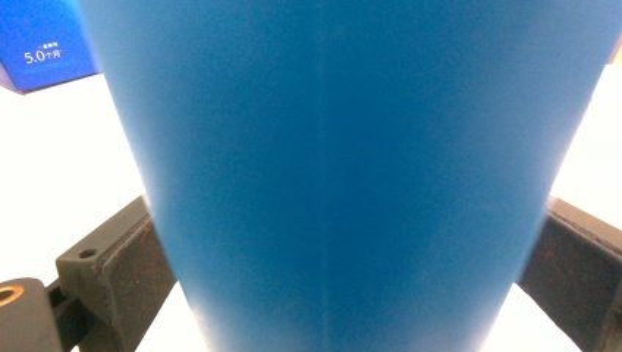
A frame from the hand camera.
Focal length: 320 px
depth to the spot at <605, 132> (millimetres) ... 205
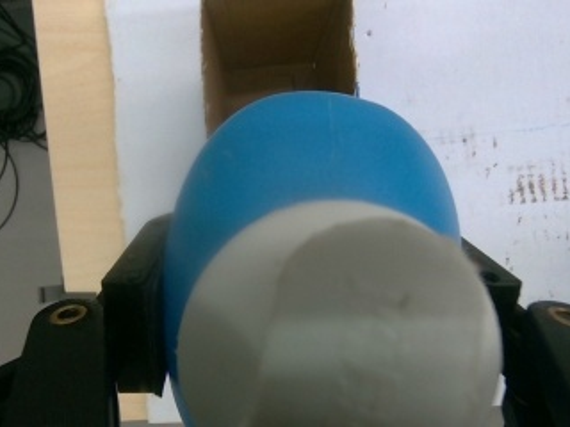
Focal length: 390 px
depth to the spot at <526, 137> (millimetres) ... 425
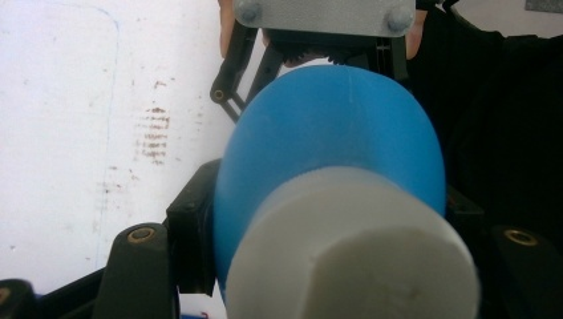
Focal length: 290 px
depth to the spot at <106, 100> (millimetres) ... 367
